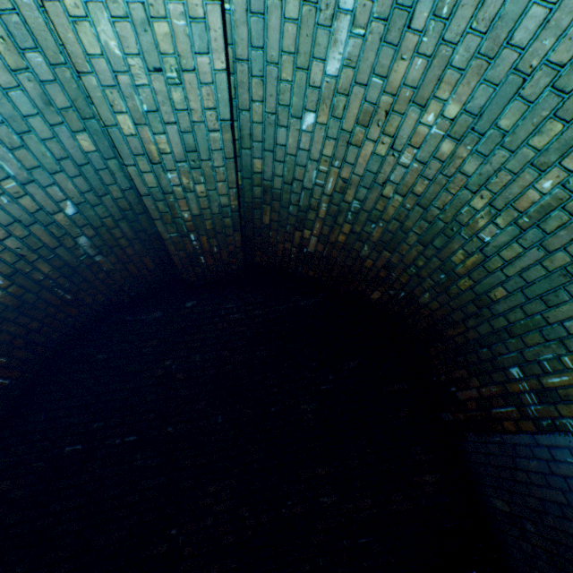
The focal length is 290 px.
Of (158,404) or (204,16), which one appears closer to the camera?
(204,16)

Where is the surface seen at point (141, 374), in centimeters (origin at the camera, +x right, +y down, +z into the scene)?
(-169, 103, 334)

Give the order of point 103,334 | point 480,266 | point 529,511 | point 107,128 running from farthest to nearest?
point 103,334 → point 529,511 → point 480,266 → point 107,128

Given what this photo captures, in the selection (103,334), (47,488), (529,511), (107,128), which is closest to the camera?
(107,128)

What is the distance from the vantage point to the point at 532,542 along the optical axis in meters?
2.30

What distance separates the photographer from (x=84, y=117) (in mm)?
1857

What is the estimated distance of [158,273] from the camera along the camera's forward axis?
362 cm

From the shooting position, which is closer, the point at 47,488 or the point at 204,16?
the point at 204,16

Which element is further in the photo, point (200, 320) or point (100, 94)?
point (200, 320)

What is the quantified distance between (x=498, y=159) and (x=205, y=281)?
334 centimetres

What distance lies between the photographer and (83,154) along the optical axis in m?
2.04

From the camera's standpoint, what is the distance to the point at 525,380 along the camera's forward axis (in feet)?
6.92

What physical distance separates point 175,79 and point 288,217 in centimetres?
156

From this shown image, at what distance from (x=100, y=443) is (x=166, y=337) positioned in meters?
1.24

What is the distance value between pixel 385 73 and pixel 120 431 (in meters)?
3.89

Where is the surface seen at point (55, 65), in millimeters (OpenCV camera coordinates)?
(-1280, -1225, 1591)

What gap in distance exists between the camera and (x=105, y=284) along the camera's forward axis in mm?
3193

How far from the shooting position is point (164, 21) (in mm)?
1452

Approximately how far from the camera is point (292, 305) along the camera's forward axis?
153 inches

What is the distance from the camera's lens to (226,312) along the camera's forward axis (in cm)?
384

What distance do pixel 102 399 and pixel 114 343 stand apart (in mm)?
632

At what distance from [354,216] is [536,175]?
1.33 m

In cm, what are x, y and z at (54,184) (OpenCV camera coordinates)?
(-170, -74, 210)
